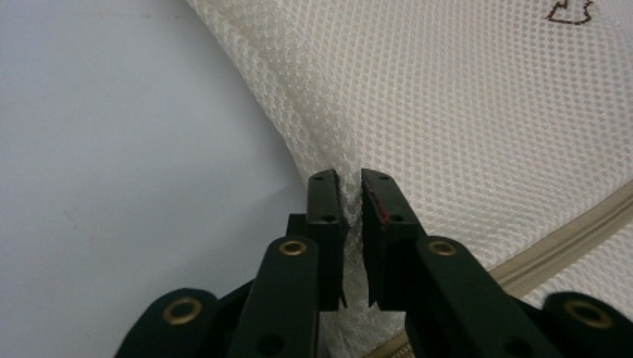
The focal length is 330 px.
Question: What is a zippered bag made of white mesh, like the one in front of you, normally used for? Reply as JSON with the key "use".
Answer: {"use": "holding clothes while they are washed"}

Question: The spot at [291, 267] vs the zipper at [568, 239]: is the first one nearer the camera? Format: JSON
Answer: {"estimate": true}

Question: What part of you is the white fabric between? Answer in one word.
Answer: Gripper

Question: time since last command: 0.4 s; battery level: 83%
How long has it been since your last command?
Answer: 0.4 s

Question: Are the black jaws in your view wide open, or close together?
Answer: The black jaws are close together, with the fabric between them.

